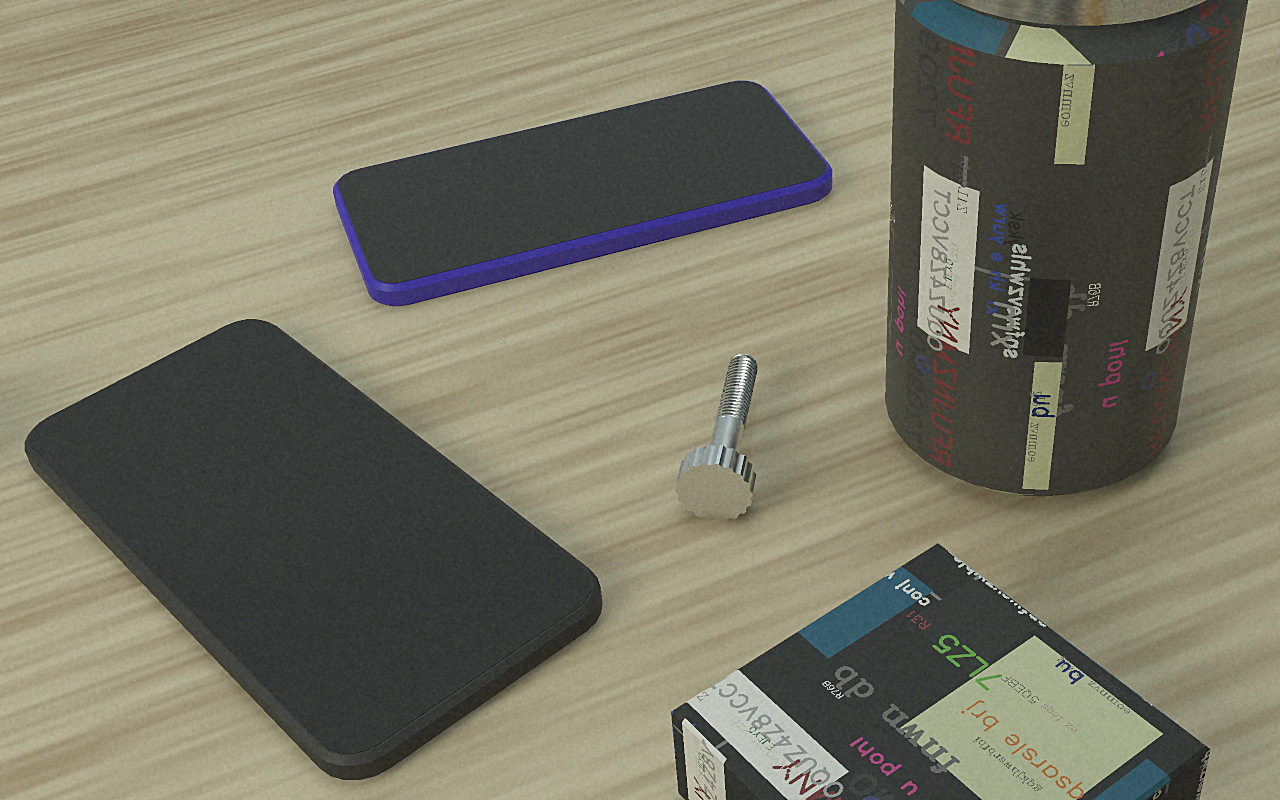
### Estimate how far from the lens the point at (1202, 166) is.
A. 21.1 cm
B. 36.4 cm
B

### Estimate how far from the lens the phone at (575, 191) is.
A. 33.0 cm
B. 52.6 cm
B

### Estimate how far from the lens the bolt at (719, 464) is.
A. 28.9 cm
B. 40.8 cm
B

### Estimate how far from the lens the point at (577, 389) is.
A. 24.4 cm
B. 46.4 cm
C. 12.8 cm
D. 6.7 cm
B

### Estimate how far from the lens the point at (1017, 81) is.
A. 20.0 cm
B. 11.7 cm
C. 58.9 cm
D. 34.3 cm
D

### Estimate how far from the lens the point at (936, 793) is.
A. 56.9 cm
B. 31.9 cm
B

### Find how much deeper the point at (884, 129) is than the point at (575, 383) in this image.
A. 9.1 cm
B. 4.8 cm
A

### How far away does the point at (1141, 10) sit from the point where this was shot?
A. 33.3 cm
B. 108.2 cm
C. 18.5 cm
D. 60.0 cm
A

